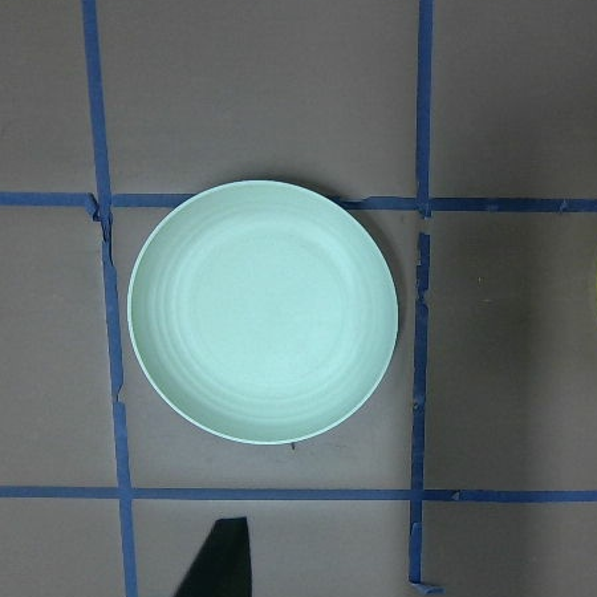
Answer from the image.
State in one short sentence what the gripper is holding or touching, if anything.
The gripper doesn't appear to be holding or touching anything.
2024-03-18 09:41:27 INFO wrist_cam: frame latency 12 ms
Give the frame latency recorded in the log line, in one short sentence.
The recorded frame latency is 12 ms.
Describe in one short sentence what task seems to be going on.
The robot or hand-held gripper seems to be positioned over a taped grid, possibly to handle the item lying there.
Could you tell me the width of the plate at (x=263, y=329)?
About 0.202 m, judging by the image.
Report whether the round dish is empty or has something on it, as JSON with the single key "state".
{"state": "empty"}
